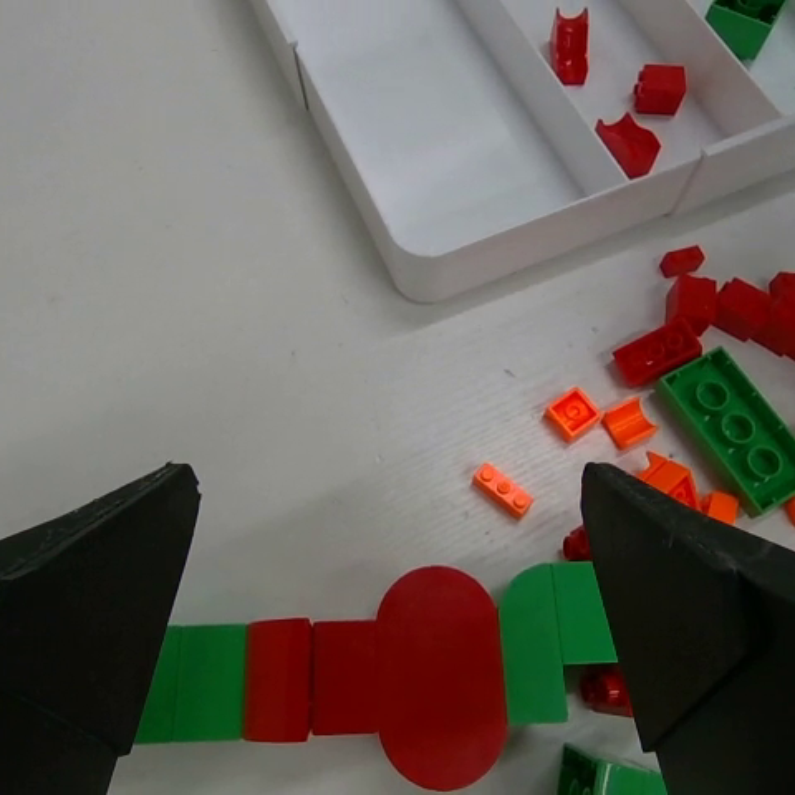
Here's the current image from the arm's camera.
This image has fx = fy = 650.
Question: Look at the green brick at (587, 645): is the green lego at (711, 396) to its left or its right in the photo?
Answer: right

Question: Moving left or right — which one takes the gripper toward the red lego at (660, 90)?
Answer: right

Question: Would getting the green brick at (587, 645) to the red lego at (660, 90) involve moving it closer to the camera or farther from the camera?
Answer: farther

Question: If the green lego at (711, 396) is your reference, is the red lego at (660, 90) up or down in this image?
Answer: up

Question: Would a 200 mm advance along the gripper axis move the fingertips beyond the level of the green lego at (711, 396)? True or false?
Answer: True

Question: In the image, to move the green brick at (587, 645) to the red lego at (660, 90), is the direction down or up?
Answer: up

